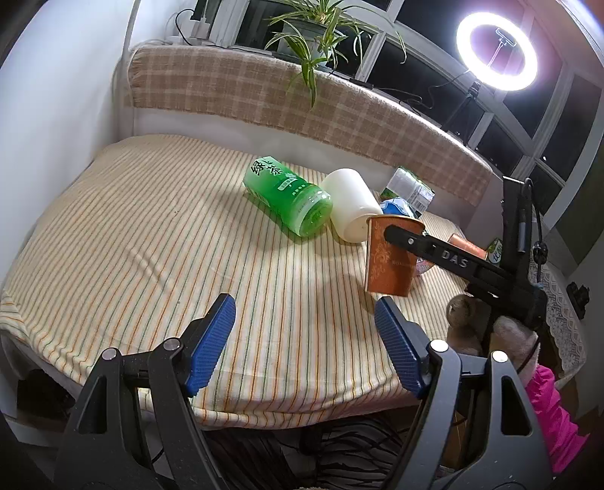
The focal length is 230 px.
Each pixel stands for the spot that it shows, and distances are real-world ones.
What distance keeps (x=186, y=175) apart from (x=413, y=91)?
4.232 feet

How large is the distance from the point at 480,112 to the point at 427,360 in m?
1.757

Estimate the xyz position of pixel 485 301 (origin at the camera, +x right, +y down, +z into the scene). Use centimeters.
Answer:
(14.6, 5.0, 13.8)

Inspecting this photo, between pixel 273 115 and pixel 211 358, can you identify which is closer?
pixel 211 358

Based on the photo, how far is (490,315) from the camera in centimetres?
14.1

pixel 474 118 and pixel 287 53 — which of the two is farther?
pixel 474 118

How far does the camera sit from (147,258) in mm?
203

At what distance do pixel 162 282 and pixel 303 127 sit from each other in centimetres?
37.1

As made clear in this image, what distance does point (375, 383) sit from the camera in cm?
18.9

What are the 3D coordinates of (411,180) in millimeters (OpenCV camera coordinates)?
(220, -120, 425)

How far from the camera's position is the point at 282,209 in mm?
285

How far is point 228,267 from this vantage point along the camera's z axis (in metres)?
0.237

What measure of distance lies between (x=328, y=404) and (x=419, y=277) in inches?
9.89

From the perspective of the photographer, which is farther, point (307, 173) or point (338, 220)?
point (307, 173)

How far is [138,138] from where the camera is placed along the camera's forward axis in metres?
0.356

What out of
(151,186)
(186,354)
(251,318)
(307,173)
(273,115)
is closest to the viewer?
(186,354)

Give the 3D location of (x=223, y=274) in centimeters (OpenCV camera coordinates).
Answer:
(-8.3, 3.6, 22.9)

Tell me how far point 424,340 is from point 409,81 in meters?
1.389

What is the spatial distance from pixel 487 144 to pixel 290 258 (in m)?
1.787

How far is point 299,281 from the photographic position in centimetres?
25.7

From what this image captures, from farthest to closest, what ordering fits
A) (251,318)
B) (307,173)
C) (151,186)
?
(307,173), (151,186), (251,318)

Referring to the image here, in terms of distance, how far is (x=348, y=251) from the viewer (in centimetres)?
32.2

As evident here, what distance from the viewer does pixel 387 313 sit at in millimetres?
95
